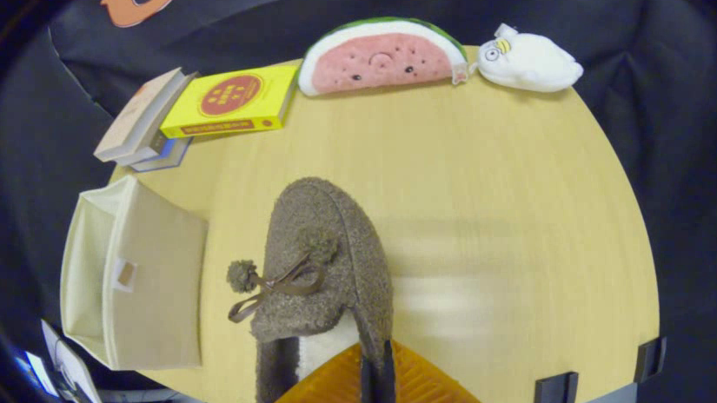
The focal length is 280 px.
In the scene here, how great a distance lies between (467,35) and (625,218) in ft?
2.143

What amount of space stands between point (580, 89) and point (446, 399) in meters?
1.045

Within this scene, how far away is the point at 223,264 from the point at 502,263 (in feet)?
1.260

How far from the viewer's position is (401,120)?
45.7cm

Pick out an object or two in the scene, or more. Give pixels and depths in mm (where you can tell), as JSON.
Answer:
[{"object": "open storage box", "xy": [161, 277], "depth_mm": 287}, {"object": "fuzzy brown shoe", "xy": [327, 268]}, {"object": "counter", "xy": [505, 190], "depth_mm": 362}]

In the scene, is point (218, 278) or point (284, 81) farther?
point (284, 81)

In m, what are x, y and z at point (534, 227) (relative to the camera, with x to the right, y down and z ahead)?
(0.238, 0.038, 0.325)

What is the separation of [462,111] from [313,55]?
28.9 centimetres

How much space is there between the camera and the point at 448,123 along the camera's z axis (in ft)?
1.443

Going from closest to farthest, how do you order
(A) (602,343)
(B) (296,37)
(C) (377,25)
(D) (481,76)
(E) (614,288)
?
1. (A) (602,343)
2. (E) (614,288)
3. (C) (377,25)
4. (D) (481,76)
5. (B) (296,37)

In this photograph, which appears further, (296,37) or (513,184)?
(296,37)

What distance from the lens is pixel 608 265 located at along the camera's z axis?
27.2 centimetres

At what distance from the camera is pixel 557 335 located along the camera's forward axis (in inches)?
9.56

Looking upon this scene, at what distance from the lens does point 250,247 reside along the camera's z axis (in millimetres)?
375

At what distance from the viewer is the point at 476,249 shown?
0.323m

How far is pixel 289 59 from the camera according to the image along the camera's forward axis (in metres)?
0.691

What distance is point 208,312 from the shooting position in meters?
0.334

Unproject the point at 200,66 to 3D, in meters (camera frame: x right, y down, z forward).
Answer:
(-0.507, -0.489, 0.665)
